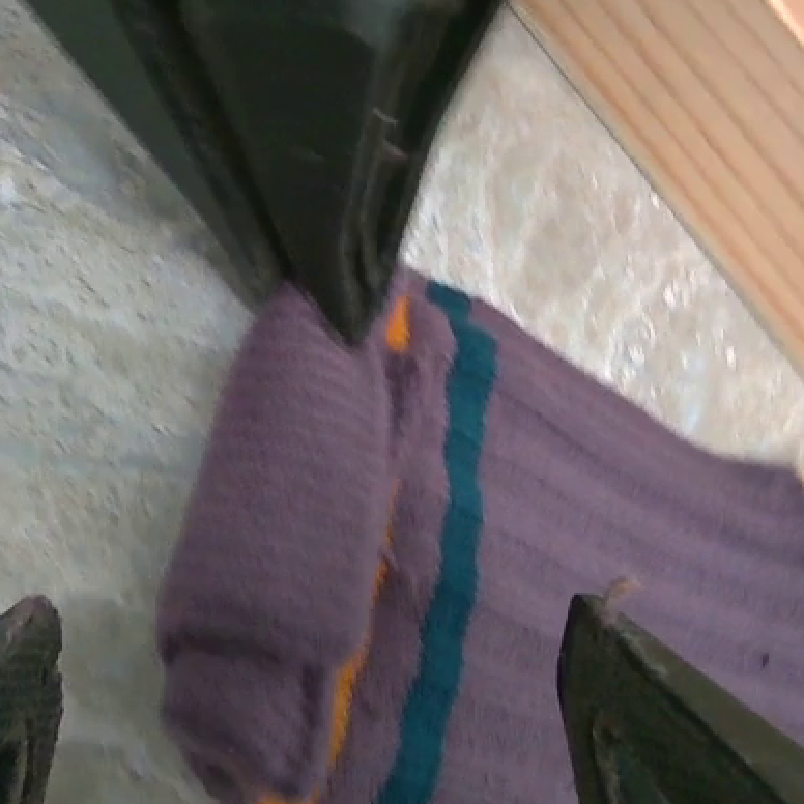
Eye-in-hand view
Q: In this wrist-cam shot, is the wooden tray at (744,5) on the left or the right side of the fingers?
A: right
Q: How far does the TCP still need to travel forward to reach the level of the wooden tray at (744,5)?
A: About 129 millimetres.
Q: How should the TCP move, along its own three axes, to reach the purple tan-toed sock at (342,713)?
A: Right: 5 millimetres, down: 29 millimetres, forward: 14 millimetres.
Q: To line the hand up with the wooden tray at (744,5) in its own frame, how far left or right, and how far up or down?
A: Right: 99 millimetres, up: 63 millimetres.
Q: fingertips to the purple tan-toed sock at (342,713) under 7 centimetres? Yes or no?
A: yes
